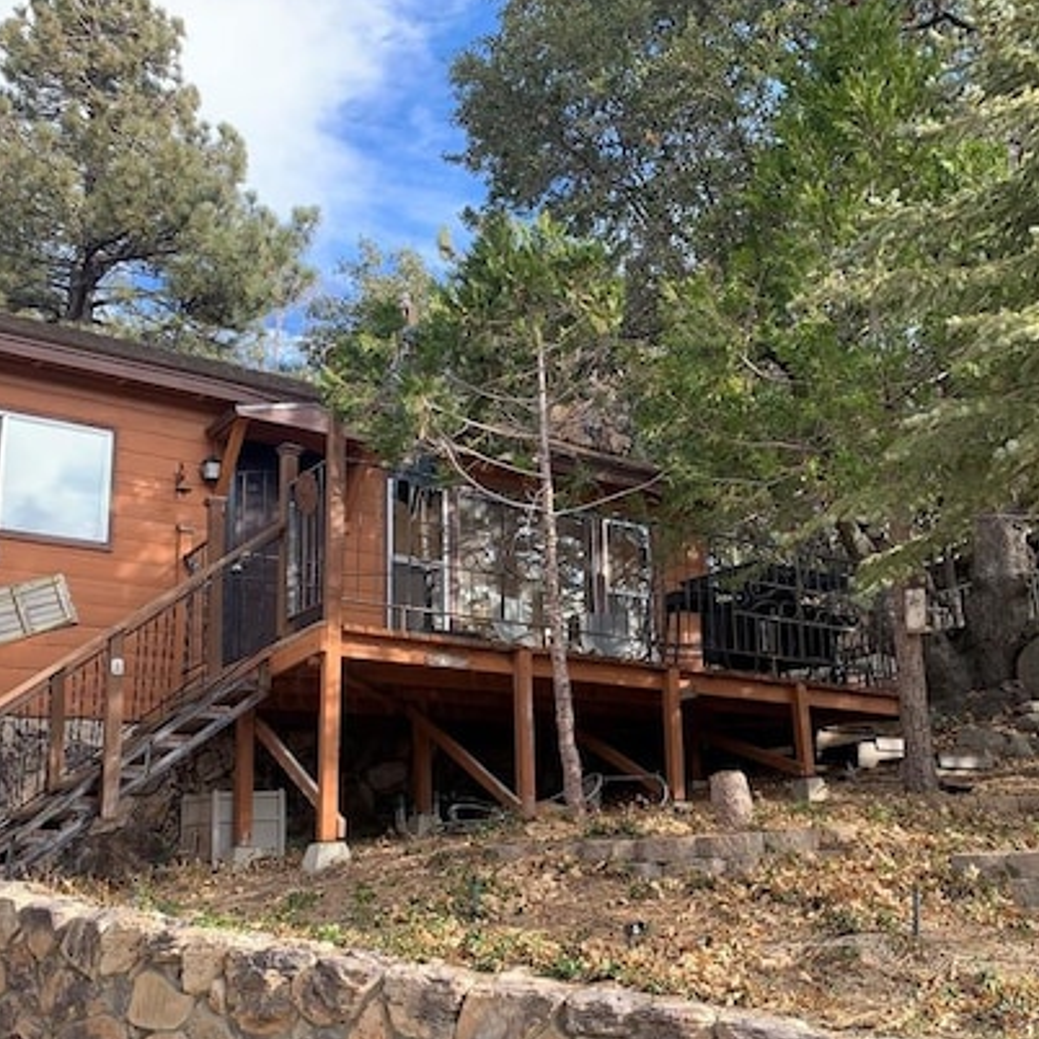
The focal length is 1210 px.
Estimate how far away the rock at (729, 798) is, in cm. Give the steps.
Edges: (733, 769), (733, 827)
Physical size ≈ 37.2 cm
Apparent size = 827 − 769 = 58 px
Distance = focal length × physical size / apparent size = 1210 × 37.2 / 58 = 776.1 cm
